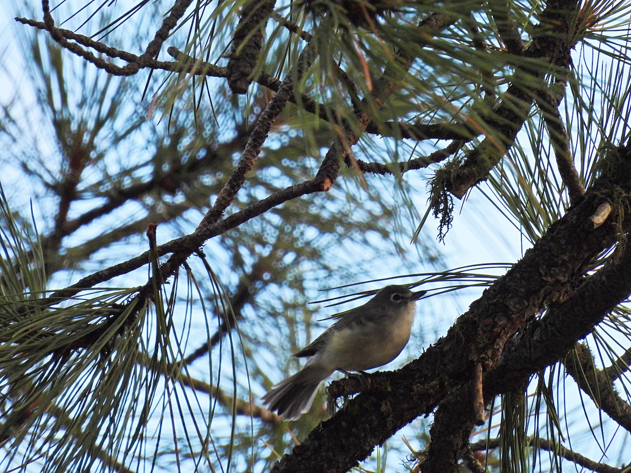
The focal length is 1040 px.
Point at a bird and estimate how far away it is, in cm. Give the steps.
Position in the image: (349, 348)
Endpoints: (269, 410), (426, 291)
Apparent size = √((426 − 269)² + (410 − 291)²) = 197 px
Physical size ≈ 12.7 cm
Distance from the camera = focal length × physical size ÷ apparent size = 1040 × 12.7 ÷ 197 = 67.0 cm
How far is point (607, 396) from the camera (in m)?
0.522
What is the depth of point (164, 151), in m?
0.708
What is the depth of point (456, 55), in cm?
40.9
